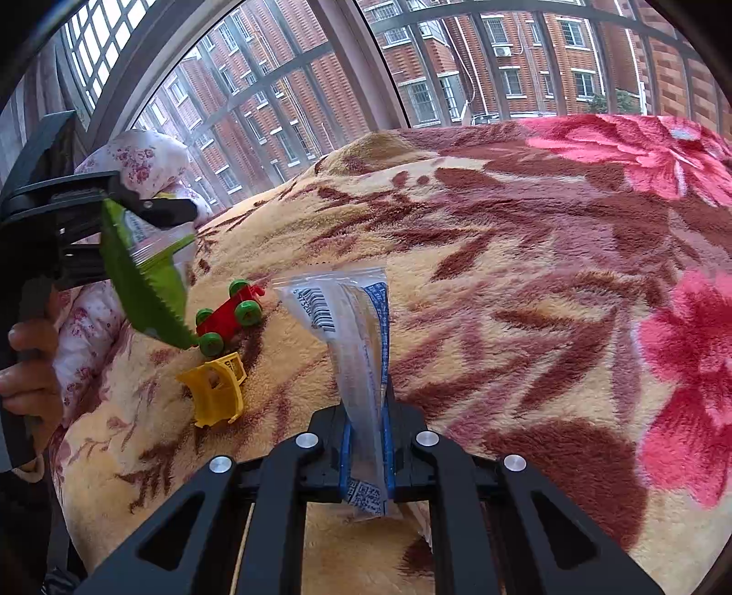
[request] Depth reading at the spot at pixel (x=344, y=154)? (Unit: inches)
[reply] ~13.5 inches
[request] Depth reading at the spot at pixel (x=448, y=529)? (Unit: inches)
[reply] ~1.7 inches
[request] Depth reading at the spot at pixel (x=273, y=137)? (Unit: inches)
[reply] ~20.5 inches
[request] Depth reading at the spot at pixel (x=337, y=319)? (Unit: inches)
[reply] ~3.5 inches
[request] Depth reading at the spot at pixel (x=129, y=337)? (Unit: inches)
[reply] ~12.2 inches
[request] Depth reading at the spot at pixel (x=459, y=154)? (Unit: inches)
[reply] ~11.0 inches
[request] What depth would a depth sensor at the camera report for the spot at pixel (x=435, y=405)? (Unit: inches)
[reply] ~4.7 inches
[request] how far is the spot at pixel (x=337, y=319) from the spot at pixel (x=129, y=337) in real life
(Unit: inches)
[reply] ~16.4 inches
